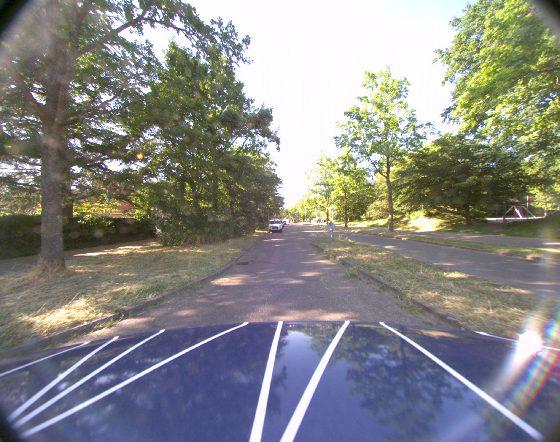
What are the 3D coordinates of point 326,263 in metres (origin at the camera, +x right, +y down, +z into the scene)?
(1.71, 1.51, 7.32)

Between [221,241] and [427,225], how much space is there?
2207cm

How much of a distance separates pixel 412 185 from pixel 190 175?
18.1 meters

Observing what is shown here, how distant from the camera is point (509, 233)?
13811mm

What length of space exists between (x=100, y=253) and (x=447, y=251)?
61.1 ft

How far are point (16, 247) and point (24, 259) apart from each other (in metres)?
1.68

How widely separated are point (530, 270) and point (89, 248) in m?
21.2

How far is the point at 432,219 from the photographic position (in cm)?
2251

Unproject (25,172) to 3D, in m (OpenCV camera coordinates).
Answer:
(-14.61, -2.87, 11.25)

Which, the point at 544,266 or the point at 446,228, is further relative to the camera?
the point at 446,228

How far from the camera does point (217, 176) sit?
10459 millimetres

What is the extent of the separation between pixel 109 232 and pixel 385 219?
38906 millimetres

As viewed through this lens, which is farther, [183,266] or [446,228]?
[446,228]

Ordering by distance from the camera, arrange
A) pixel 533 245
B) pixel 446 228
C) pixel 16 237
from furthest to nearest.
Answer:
pixel 446 228
pixel 16 237
pixel 533 245

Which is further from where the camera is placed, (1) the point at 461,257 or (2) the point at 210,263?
(1) the point at 461,257

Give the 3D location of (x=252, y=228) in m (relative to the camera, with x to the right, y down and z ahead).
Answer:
(-3.27, 0.62, 22.63)

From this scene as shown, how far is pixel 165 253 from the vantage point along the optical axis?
10.1 meters

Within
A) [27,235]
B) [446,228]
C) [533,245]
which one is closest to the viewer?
[533,245]

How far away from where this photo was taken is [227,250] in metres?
10.6

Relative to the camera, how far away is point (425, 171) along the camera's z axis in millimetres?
17127

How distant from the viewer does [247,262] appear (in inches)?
327

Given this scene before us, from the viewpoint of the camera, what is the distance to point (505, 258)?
7.82m

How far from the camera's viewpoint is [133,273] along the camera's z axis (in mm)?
6088
